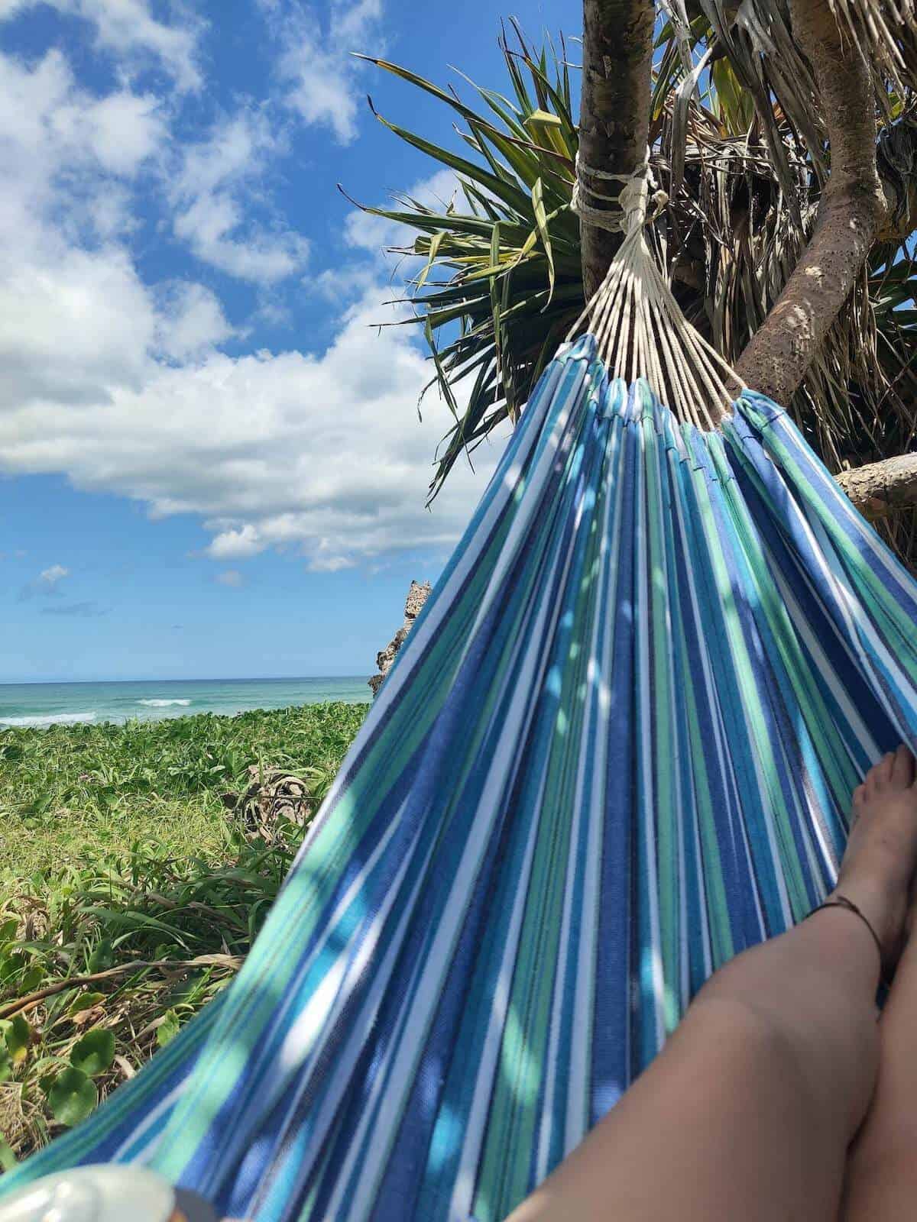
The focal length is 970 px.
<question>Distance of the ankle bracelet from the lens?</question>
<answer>0.718 m</answer>
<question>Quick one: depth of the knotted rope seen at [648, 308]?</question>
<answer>1.243 m</answer>
